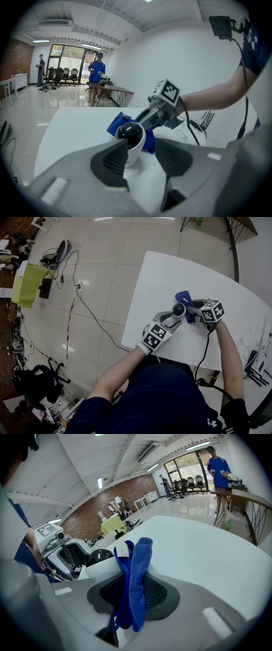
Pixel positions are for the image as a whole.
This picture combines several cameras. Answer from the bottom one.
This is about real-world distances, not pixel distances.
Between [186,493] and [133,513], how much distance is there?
146.71 inches

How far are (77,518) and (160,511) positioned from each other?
4.985 m

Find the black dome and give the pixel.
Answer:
(100, 556)

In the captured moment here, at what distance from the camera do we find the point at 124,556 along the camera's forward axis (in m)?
0.103

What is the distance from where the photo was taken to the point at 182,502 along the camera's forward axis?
7.661 feet

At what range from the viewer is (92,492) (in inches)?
120.12

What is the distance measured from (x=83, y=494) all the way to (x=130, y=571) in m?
4.839

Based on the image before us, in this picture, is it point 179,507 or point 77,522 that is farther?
point 77,522

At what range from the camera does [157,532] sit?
0.884 feet

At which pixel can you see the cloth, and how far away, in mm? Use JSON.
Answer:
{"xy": [138, 578], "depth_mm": 87}

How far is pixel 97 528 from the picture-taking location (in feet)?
13.253

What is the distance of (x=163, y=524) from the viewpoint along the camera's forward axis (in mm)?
286

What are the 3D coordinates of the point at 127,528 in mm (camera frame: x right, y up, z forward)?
(-284, 442, 2328)

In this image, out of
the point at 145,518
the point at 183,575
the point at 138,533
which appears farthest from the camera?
the point at 145,518

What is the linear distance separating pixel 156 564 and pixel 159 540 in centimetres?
9.9

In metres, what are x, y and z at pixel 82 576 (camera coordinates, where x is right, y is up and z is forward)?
(-0.279, -0.190, 0.262)

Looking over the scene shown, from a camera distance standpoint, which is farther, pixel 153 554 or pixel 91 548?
pixel 91 548

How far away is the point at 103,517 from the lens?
3866 millimetres

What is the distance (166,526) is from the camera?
270 millimetres
